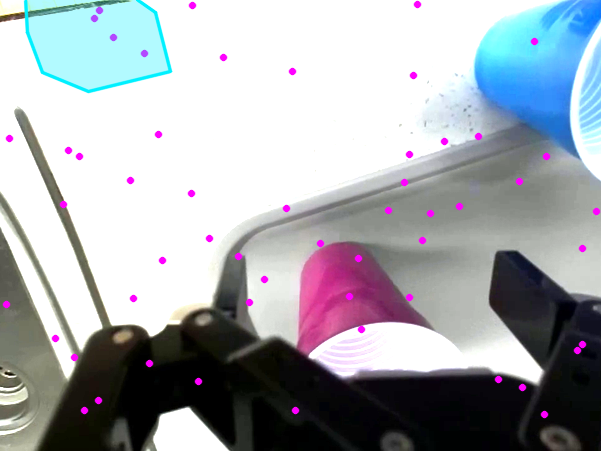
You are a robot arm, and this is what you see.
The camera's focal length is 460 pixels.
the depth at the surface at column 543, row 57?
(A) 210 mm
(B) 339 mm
A
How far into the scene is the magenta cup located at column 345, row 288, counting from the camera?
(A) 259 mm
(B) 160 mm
A
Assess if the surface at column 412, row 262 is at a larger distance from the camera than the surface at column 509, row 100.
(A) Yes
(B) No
A
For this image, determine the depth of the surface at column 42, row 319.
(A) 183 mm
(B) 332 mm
B
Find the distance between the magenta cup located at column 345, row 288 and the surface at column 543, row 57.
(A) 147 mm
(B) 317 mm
A
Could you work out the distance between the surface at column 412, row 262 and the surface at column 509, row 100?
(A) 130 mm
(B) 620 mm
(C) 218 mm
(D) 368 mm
A
